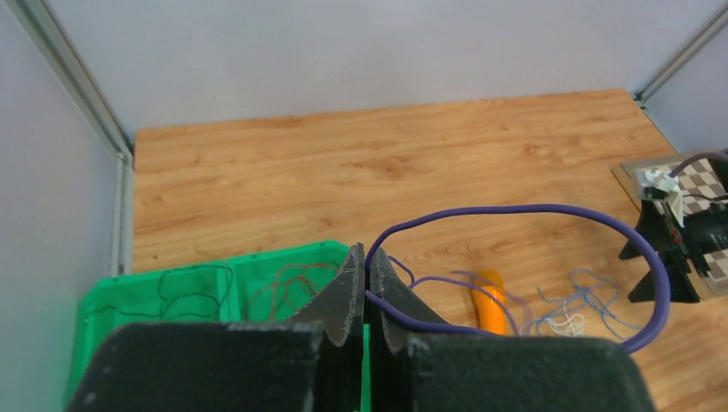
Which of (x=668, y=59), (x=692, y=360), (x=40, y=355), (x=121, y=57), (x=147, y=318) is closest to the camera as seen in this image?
(x=40, y=355)

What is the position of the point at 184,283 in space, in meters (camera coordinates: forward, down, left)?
(0.469, 0.094, 0.237)

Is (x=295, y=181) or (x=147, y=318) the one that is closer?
(x=147, y=318)

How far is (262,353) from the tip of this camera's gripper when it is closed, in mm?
117

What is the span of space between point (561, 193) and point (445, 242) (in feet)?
0.92

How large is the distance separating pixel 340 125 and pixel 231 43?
23.9cm

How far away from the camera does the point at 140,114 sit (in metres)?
0.62

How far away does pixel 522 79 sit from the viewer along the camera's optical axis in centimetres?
80.1

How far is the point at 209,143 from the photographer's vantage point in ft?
2.13

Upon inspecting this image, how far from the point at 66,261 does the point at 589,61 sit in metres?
1.00

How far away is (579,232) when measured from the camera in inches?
26.70

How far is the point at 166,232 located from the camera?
0.56 m

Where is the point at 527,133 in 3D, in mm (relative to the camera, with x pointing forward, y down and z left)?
(791, -163, -335)

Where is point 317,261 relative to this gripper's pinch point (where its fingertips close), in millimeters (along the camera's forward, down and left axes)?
(376, 56, 74)

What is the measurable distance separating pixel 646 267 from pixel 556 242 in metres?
0.17

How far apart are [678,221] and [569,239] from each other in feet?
0.63

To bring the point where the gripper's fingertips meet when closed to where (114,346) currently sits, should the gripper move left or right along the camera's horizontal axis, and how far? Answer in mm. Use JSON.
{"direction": "left", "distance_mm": 22}

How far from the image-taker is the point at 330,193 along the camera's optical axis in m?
0.64

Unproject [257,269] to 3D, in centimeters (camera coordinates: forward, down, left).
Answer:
(50.0, 8.1, 15.2)

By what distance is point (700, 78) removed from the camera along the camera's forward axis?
2.759 feet

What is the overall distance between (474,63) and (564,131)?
0.27 m

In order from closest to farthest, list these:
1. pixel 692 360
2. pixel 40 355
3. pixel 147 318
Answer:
pixel 40 355 < pixel 147 318 < pixel 692 360

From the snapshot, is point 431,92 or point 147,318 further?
point 431,92

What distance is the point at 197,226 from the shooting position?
22.43 inches

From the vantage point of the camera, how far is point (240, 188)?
61.4 cm

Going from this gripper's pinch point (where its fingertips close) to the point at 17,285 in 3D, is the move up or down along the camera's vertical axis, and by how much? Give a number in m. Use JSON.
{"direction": "down", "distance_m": 0.057}
